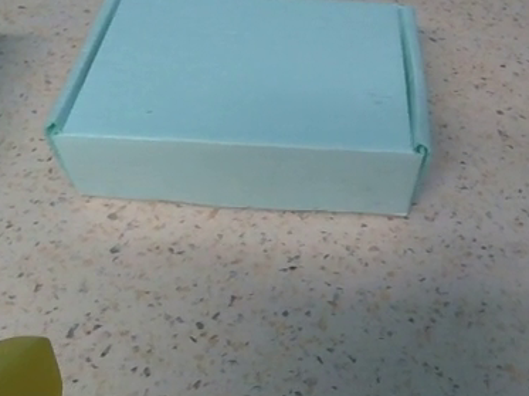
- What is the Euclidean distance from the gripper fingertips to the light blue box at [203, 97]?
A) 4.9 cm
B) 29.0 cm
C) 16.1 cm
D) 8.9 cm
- C) 16.1 cm
